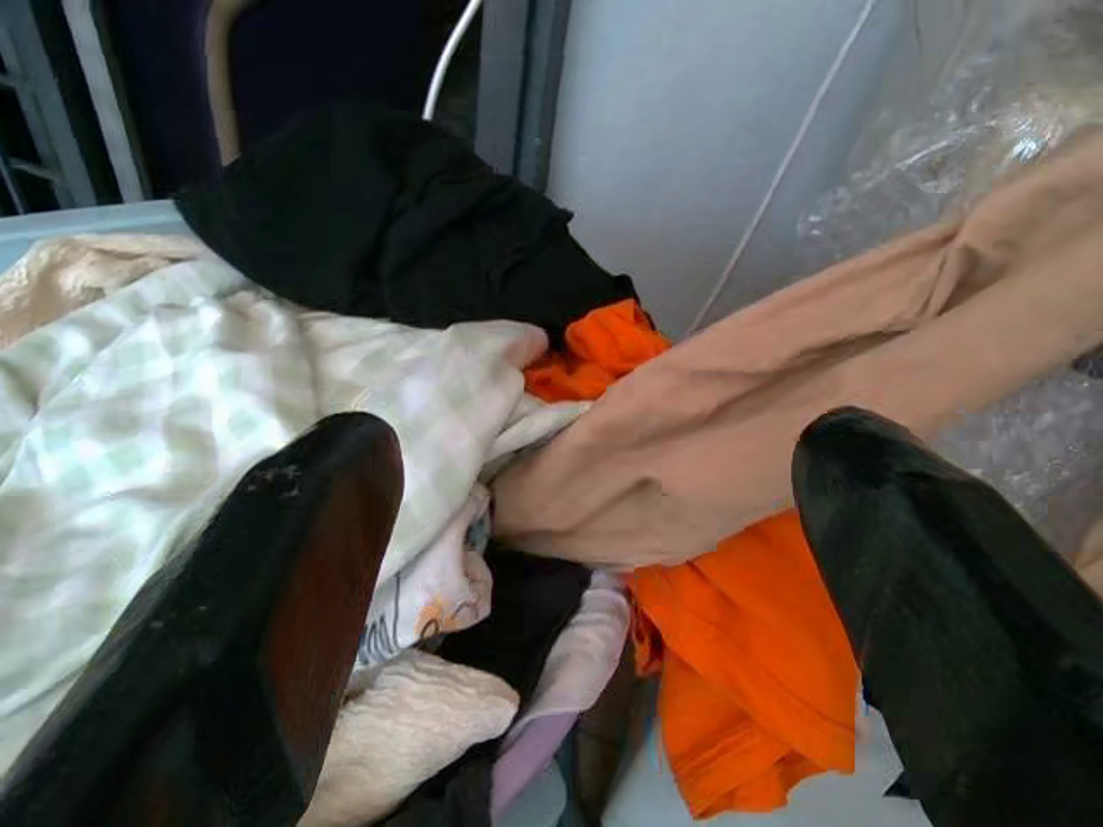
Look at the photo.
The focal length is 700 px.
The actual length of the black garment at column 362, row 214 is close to 218 millimeters.
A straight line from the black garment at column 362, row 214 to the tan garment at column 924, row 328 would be 281 millimeters long.
